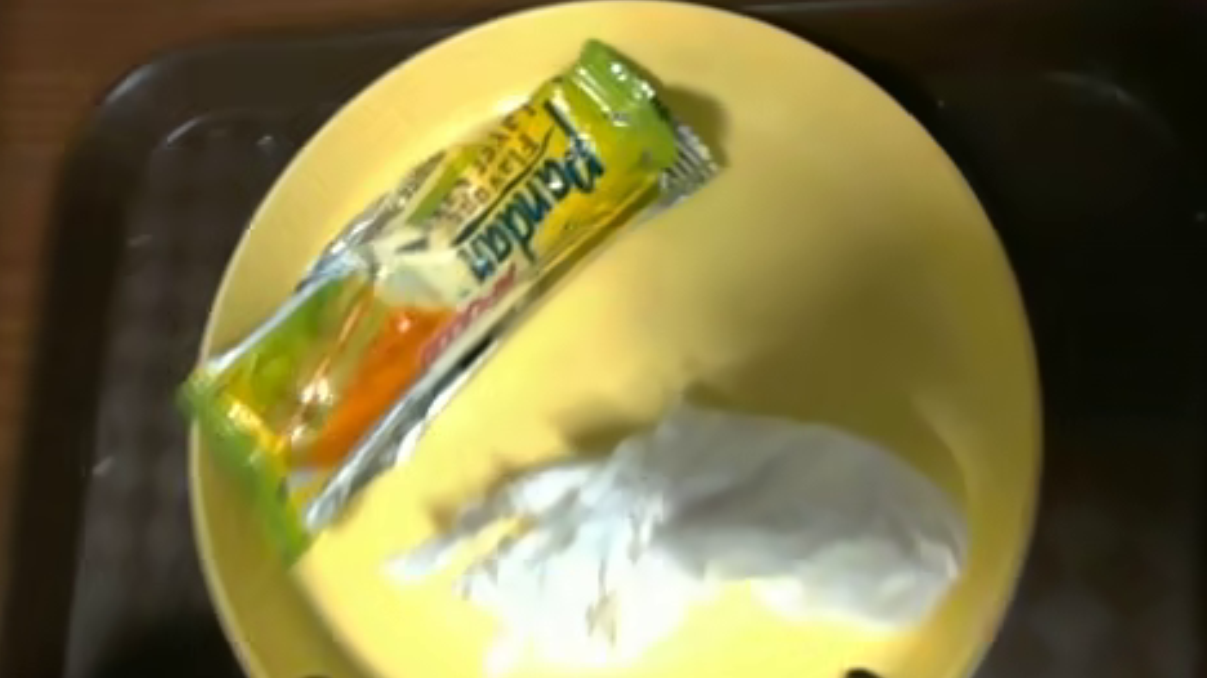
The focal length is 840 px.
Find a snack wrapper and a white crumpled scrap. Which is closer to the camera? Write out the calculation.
Snack wrapper: pixel (442, 266), depth: about 19.6 cm
White crumpled scrap: pixel (710, 540), depth: about 17.6 cm
Comparison: 17.6 < 19.6
Answer: white crumpled scrap
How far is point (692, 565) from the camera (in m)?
0.179
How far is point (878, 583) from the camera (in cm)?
16.3
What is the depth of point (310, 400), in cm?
20.2
